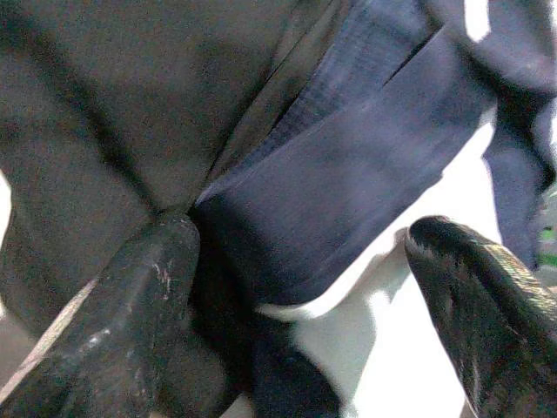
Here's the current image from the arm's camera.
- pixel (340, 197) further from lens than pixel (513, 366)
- yes
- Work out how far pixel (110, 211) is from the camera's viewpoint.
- It's roughly 3.7 inches from the lens.
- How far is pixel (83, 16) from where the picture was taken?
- 3.4 inches, roughly.
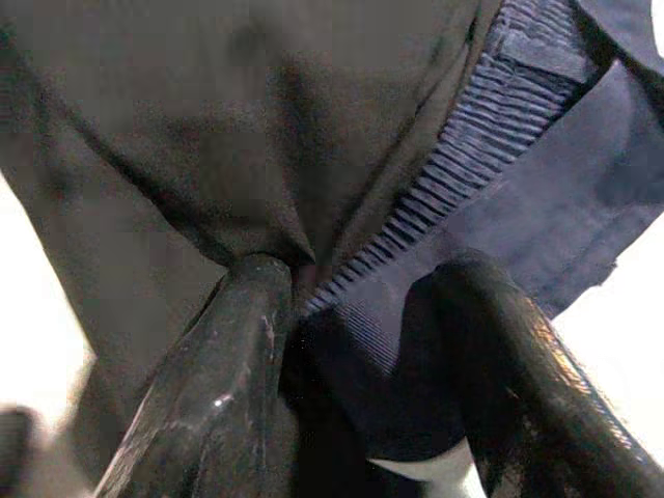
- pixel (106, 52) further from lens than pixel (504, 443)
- yes
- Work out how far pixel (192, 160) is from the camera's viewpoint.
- It's roughly 3.7 inches from the lens.
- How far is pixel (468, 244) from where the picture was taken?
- 4.1 inches, roughly.
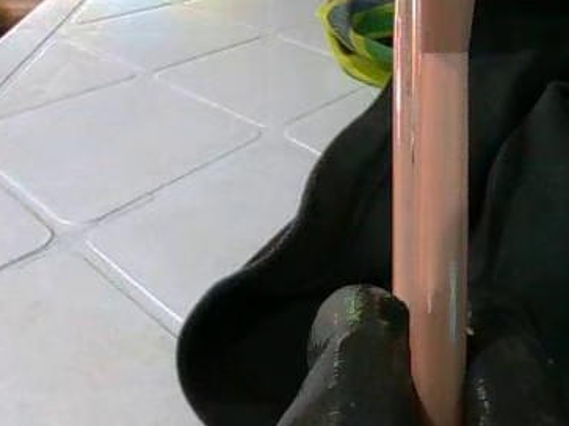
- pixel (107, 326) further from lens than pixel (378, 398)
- yes
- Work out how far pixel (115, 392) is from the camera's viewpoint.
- It's roughly 6.6 inches from the lens.
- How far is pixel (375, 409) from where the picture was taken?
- 2.4 inches, roughly.
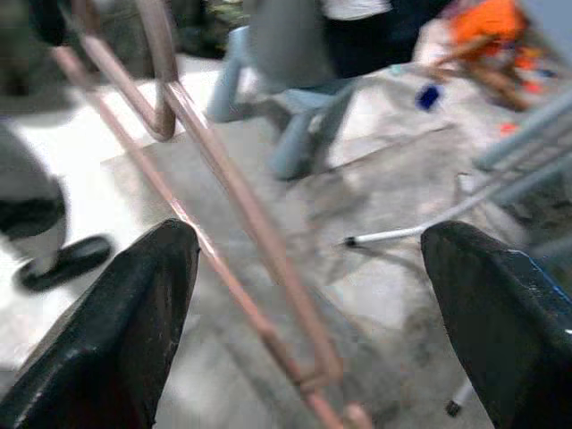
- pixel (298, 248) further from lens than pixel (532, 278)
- yes
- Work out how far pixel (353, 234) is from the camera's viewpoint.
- It's roughly 40.0 inches from the lens.
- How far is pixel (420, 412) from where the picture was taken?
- 33.8 inches, roughly.
